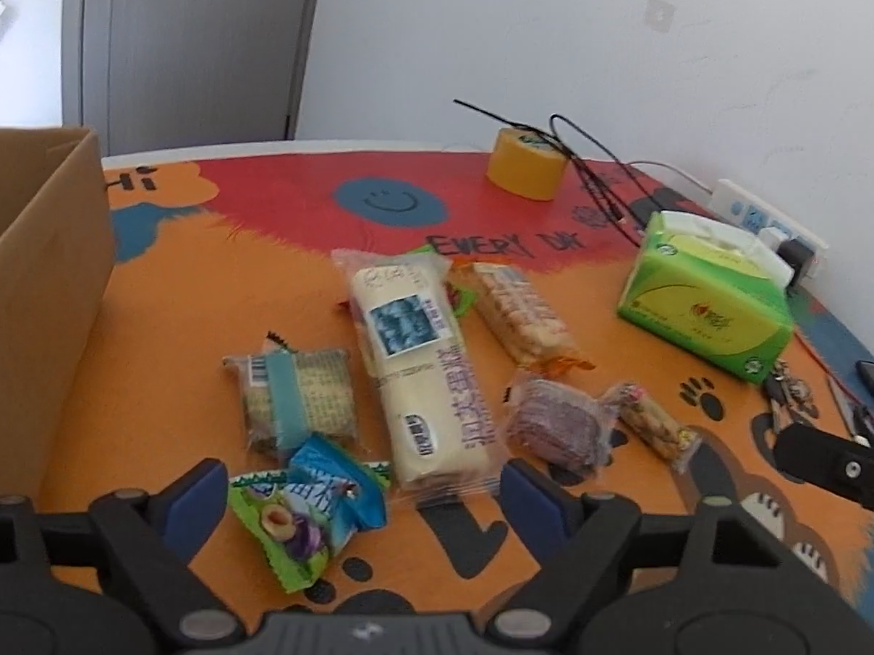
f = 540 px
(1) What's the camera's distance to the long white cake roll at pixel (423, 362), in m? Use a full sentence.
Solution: The long white cake roll at pixel (423, 362) is at a depth of 0.236 m.
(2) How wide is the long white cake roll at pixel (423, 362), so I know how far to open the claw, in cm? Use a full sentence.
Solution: The real width of the long white cake roll at pixel (423, 362) is roughly 4.3 cm.
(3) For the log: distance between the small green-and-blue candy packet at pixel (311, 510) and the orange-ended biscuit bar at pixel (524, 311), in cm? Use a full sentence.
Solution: The direct distance between the small green-and-blue candy packet at pixel (311, 510) and the orange-ended biscuit bar at pixel (524, 311) works out to 18.4 cm.
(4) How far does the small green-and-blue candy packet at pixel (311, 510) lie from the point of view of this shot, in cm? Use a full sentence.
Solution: In camera coordinates, the small green-and-blue candy packet at pixel (311, 510) has a depth of 18.2 cm.
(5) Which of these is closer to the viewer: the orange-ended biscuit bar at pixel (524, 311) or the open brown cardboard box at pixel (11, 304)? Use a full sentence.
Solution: In the depth comparison of the orange-ended biscuit bar at pixel (524, 311) and the open brown cardboard box at pixel (11, 304), the closer one is the open brown cardboard box.
